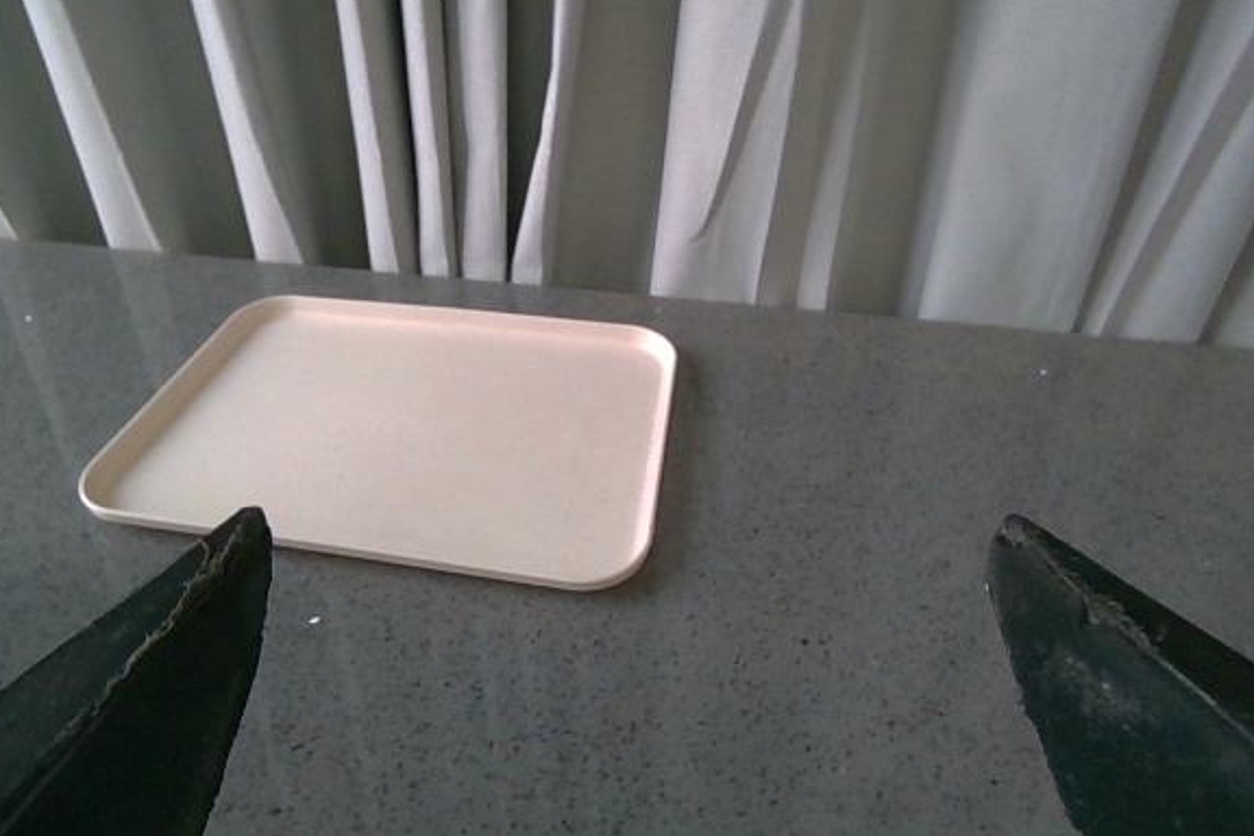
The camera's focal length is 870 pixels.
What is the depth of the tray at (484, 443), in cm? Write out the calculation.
True size: about 30.6 cm
Edge pixels: (153, 396), (659, 465)
Apparent size = sqrt((659 - 153)^2 + (465 - 396)^2) = 511 px
Distance from the camera = focal length * true size / apparent size = 870 * 30.6 / 511 = 52.1 cm
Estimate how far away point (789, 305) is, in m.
0.632
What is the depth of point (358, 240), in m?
0.699
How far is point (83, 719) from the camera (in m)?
0.066
